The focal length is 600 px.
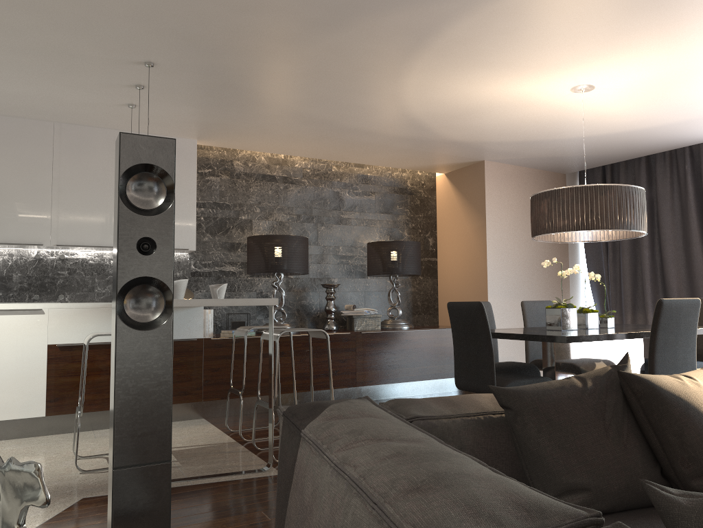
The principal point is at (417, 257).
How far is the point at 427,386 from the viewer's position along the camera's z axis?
636cm

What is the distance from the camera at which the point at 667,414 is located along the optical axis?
161 centimetres

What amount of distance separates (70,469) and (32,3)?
2.60 meters

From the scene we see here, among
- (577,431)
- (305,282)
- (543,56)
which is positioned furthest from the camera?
(305,282)

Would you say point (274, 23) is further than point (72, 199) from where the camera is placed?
No

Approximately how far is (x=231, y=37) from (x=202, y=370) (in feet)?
9.48

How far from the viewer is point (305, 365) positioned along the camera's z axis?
564 cm

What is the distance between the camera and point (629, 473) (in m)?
1.53

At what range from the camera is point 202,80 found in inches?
163

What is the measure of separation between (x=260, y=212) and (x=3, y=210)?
2.21 m

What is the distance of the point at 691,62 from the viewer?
395 centimetres

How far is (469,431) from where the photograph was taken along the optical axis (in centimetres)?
161

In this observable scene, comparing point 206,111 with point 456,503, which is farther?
point 206,111

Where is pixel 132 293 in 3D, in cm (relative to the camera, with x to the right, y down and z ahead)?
(-51, 6, 107)

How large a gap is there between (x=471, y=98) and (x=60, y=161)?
343 centimetres

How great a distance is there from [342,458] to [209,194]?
5282 mm

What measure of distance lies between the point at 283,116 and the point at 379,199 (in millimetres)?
2179

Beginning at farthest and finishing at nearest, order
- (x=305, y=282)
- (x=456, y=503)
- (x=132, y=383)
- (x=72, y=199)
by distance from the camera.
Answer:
(x=305, y=282), (x=72, y=199), (x=132, y=383), (x=456, y=503)

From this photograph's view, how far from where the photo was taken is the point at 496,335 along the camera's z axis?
12.9 ft

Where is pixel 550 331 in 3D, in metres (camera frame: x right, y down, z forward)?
(0.88, 0.49, 4.04)

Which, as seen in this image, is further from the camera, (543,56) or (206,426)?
(206,426)

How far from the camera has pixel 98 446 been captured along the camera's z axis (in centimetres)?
419

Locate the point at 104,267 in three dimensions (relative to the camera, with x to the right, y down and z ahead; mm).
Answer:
(-2814, 82, 5426)
